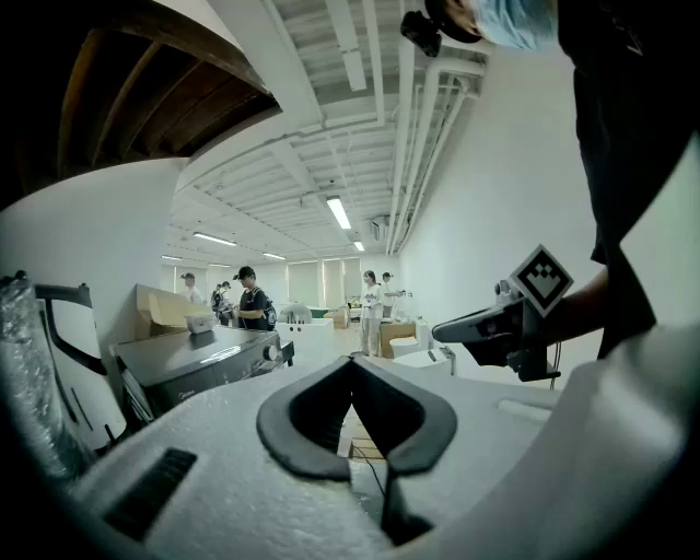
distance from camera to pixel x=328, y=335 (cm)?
Estimated at 355.6 cm.

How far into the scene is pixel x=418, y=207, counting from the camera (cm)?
It's about 244.0 cm away.

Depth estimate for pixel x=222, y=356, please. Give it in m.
That's 0.422 m.

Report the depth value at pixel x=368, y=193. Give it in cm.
Depth: 259.7 cm.

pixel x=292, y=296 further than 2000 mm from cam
Yes.

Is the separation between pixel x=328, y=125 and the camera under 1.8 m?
Yes.

